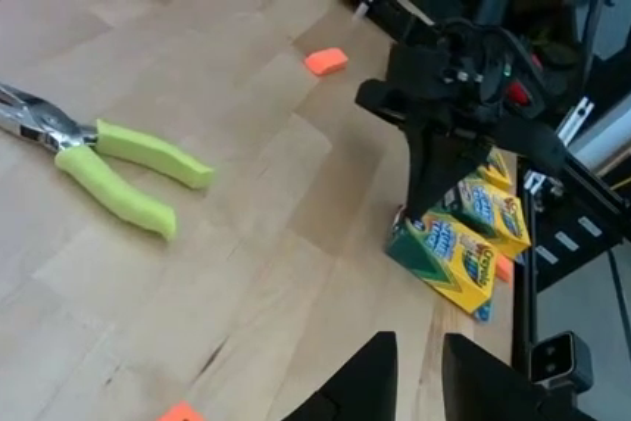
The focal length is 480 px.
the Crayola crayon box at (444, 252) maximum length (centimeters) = 10.7
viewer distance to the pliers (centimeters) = 26.3
